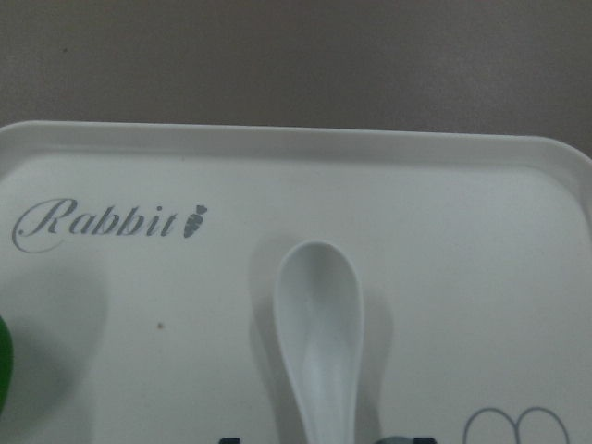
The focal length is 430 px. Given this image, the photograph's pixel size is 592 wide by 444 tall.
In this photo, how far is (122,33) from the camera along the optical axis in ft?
0.81

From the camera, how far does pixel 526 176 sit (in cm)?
21.2

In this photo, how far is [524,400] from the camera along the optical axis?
173 millimetres

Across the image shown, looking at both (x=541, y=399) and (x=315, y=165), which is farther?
(x=315, y=165)

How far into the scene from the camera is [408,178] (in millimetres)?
211

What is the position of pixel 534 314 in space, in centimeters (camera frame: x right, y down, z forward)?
(10.3, 3.9, 18.6)

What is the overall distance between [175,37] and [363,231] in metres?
0.16

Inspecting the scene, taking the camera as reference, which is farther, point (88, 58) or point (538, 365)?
point (88, 58)

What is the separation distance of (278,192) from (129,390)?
10.6cm

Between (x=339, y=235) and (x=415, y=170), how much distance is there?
0.05m

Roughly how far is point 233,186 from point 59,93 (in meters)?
0.11

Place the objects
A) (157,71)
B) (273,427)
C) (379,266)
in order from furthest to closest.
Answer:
(157,71) > (379,266) > (273,427)

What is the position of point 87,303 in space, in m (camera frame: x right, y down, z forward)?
(-0.090, 0.034, 0.184)

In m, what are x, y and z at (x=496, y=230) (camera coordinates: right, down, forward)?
(0.093, 0.003, 0.201)

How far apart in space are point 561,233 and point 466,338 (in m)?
0.07

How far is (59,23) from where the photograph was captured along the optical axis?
248mm

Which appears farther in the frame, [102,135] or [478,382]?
[102,135]

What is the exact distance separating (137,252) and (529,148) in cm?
19.2

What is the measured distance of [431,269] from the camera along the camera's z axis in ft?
0.63

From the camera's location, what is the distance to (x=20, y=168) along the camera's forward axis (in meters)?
0.21

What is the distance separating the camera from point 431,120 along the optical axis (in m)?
0.23

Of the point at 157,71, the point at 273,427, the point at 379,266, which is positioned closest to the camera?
the point at 273,427

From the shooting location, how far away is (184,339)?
0.589ft
